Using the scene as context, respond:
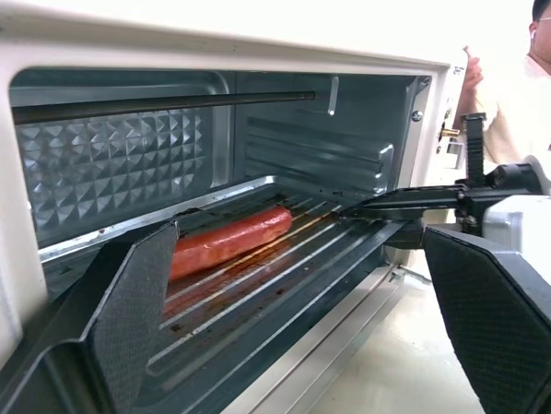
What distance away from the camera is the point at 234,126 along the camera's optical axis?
39.4 cm

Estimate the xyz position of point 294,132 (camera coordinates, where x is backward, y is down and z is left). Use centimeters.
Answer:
(-36.3, -7.4, -1.9)

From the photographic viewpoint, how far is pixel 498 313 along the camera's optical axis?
0.230ft

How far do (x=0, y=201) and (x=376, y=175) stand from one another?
284 mm

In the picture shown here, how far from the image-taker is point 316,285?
0.669 ft

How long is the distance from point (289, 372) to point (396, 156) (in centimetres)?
18.6

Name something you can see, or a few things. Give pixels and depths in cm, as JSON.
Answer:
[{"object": "single red sausage", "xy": [223, 242], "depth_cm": 24.6}, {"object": "sausage tray", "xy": [256, 286], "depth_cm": 21.1}]

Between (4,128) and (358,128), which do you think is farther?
(358,128)

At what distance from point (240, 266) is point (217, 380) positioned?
111 mm

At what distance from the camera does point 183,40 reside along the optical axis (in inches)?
3.60

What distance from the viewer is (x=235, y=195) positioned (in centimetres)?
36.8

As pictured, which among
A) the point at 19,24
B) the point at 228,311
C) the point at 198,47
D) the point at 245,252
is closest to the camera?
the point at 19,24

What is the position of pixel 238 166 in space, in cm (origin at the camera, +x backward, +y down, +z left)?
(-41.2, -4.6, 4.2)

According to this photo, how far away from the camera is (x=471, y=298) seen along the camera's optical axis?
0.079m

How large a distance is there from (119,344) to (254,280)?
155 mm

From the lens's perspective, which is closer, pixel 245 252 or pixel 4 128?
pixel 4 128

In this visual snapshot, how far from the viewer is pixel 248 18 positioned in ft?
0.328

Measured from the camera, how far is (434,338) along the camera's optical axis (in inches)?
12.46
